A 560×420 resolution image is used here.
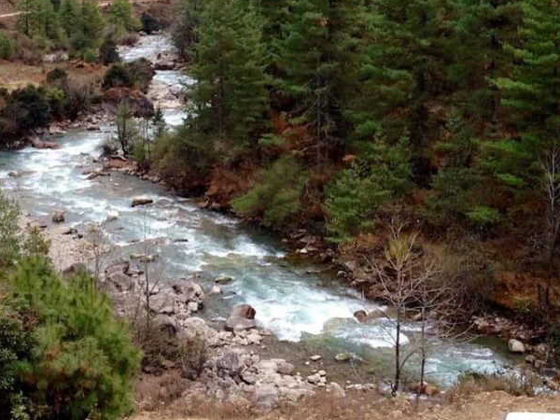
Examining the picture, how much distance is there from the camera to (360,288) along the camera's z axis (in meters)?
27.6

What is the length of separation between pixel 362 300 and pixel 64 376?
17.5m

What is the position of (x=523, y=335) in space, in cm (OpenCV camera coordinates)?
(755, 391, 2381)

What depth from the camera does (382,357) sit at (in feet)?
73.7

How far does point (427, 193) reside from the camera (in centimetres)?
2994

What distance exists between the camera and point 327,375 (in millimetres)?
21370

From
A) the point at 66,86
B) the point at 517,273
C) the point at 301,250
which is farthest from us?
the point at 66,86

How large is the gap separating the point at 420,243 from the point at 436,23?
8.88 metres

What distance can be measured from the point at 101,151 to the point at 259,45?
13807mm

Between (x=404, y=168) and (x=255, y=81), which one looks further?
(x=255, y=81)

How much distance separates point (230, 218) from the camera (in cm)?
3549

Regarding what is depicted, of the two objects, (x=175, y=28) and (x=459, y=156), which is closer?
(x=459, y=156)

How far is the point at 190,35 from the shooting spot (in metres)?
63.5

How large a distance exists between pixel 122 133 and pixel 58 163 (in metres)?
4.09

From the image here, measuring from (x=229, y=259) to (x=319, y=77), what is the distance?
949 cm

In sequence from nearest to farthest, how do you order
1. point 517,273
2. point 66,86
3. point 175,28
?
point 517,273
point 66,86
point 175,28

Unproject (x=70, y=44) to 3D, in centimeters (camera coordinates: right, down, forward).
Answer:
(-1855, -1467, 6608)

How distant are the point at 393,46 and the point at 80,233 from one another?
49.8ft

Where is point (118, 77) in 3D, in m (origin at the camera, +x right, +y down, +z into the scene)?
(-12.16, -9.92, 56.18)

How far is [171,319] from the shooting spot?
2286 centimetres

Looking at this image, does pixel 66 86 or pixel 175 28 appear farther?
pixel 175 28

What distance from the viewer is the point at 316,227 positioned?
3251cm

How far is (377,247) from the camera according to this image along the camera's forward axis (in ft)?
95.8
